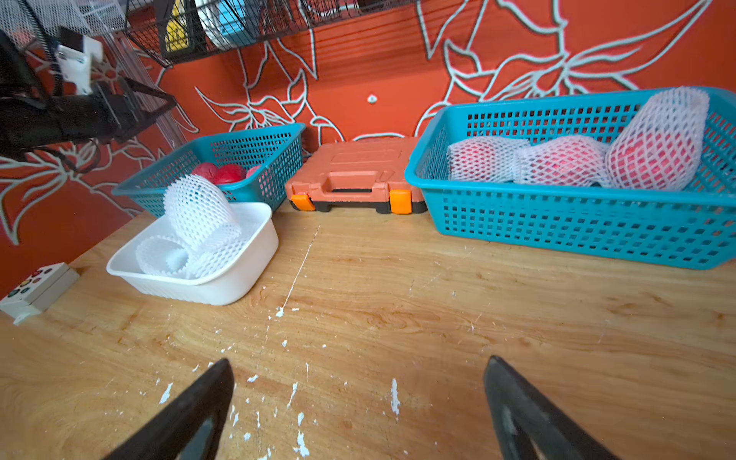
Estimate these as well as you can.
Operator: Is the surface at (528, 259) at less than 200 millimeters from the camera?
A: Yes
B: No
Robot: B
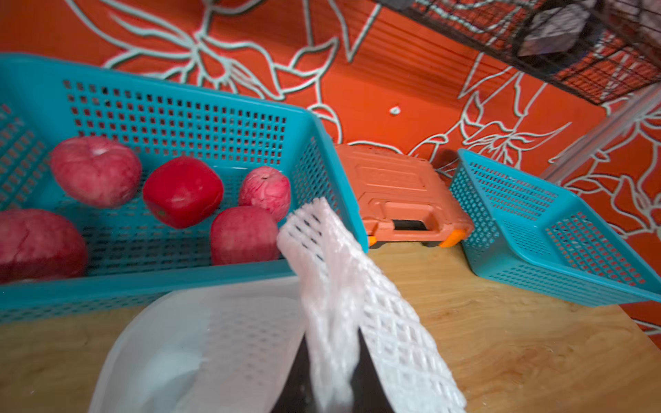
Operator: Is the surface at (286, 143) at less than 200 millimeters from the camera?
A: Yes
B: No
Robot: B
